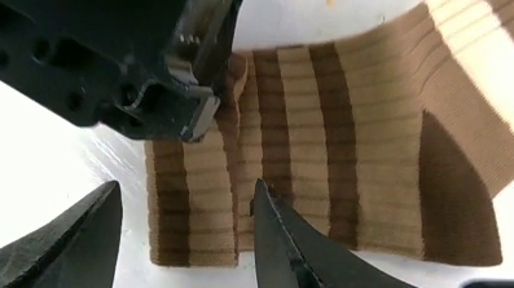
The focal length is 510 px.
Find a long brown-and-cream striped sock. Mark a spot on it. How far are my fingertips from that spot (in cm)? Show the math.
Where the fingertips would meet: at (185, 197), depth ≈ 14.9 cm
Long brown-and-cream striped sock: at (390, 131), depth ≈ 18.6 cm
Forward = object depth - fingertip depth = 18.6 - 14.9 = 3.7 cm
Right of the fingertips ≈ 7.4 cm
Down from the fingertips ≈ -2.0 cm
Distance = √(forward² + right² + down²) = √(3.7² + 7.4² + (-2.0)²) = 8.5 cm
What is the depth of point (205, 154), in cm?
17.9
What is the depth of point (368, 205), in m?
0.188
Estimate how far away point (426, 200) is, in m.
0.181
